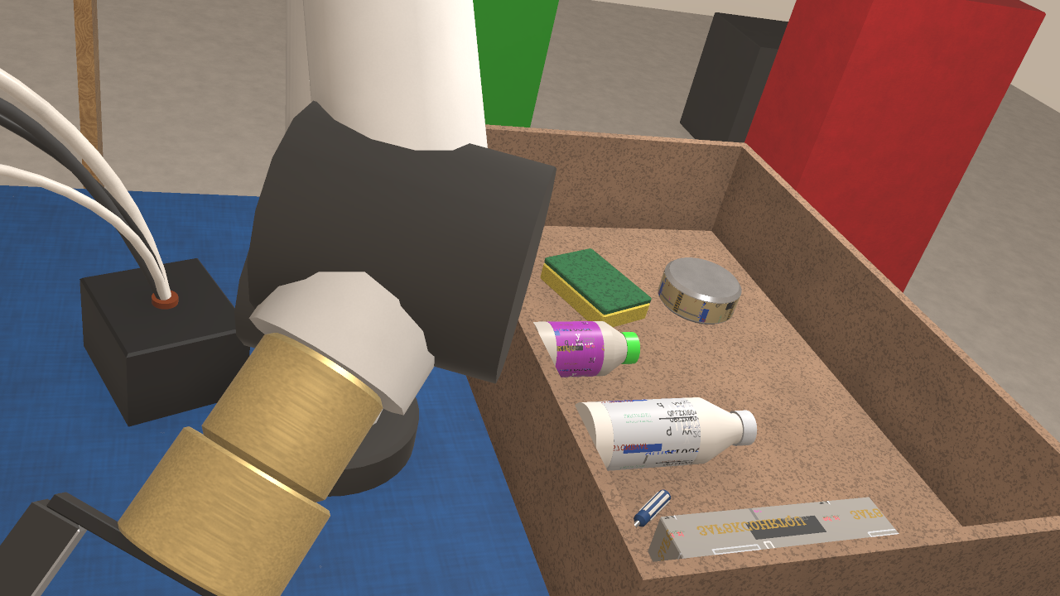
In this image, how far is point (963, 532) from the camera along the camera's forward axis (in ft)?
2.026

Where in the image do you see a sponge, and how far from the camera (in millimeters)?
(595, 288), 951 millimeters

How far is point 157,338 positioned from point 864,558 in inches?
20.07

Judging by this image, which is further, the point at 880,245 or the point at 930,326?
the point at 880,245

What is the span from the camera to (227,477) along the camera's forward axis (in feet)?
1.215

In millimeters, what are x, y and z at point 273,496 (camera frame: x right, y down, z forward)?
(-102, 79, 374)

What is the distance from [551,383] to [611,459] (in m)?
0.116

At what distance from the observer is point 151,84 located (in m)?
3.382

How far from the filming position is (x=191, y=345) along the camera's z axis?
0.693m

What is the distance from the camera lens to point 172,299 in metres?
0.719

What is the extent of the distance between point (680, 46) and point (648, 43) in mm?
197

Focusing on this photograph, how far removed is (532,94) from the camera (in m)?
3.173

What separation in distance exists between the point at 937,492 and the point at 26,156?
9.104ft

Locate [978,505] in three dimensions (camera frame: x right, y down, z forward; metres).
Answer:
(0.378, 0.175, 0.790)

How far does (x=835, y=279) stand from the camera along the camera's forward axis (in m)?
0.958

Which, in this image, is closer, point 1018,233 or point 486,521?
point 486,521

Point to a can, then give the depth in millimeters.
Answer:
[699, 290], 975 millimeters

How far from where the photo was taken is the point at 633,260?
107.2cm

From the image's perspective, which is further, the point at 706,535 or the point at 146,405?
the point at 146,405
